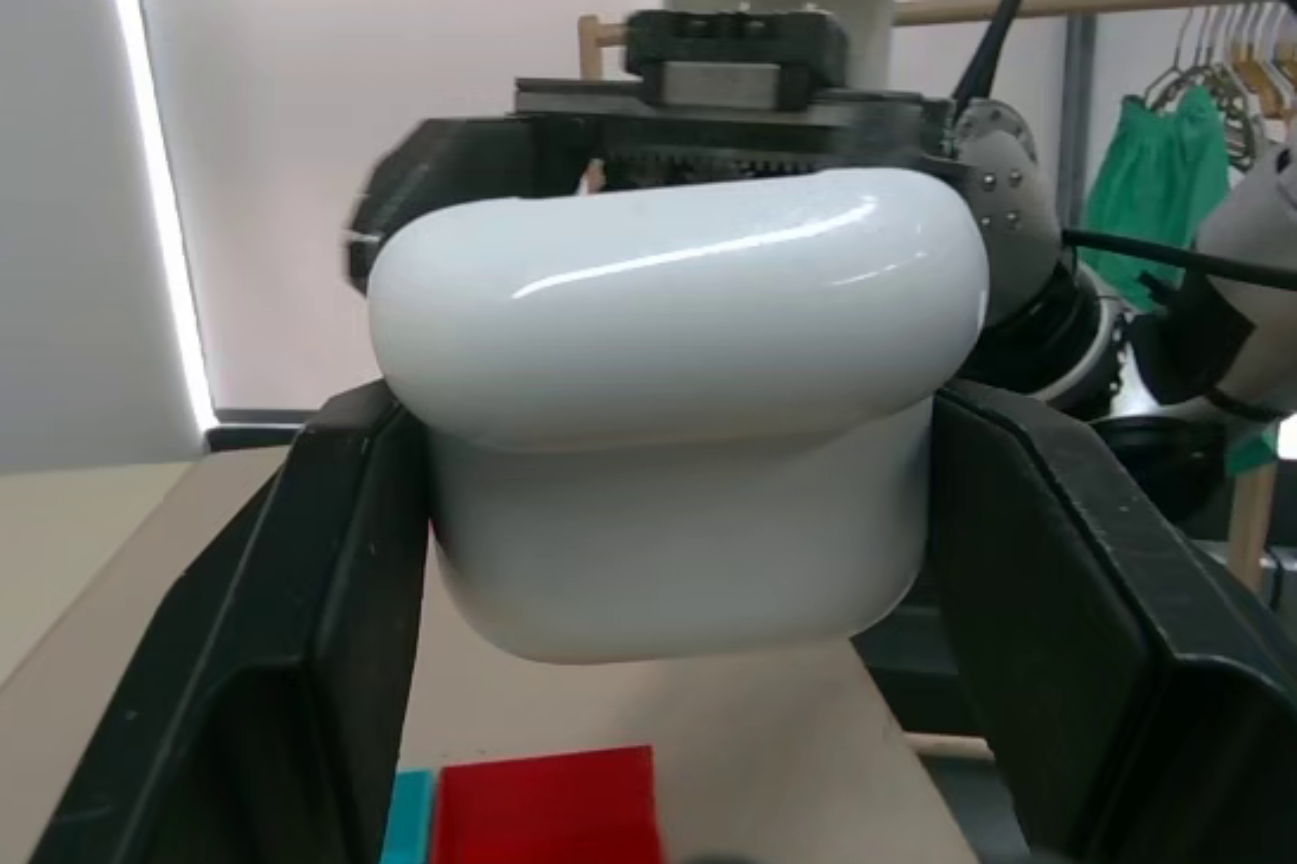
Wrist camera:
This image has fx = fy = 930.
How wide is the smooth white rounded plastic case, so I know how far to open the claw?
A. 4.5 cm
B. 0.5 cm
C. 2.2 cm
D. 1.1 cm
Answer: A
